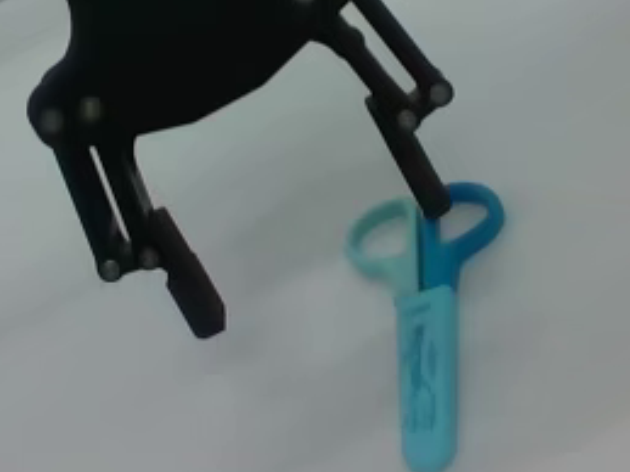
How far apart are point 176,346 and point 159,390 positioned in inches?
0.78

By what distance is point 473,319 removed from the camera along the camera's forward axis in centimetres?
44.8

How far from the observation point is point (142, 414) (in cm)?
47.8

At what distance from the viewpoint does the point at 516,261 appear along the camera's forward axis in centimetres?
46.1

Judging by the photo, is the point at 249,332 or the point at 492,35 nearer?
the point at 249,332

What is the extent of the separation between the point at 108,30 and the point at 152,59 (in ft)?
0.046

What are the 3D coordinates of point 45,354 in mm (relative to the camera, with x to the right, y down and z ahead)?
(-96, 42, 529)

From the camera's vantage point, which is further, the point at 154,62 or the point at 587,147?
the point at 587,147

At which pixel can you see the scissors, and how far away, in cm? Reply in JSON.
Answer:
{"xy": [429, 307], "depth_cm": 44.5}

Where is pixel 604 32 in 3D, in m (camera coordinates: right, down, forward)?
(0.107, -0.075, 0.544)

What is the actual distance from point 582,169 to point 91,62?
0.588ft

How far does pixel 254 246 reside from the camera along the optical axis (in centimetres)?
52.8

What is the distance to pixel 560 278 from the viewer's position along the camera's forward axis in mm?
446

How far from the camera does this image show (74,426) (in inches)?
19.19

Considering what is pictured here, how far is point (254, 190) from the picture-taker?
55.9cm

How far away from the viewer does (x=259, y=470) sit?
43.4 cm

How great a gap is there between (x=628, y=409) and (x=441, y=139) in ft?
0.539

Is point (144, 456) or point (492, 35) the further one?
point (492, 35)
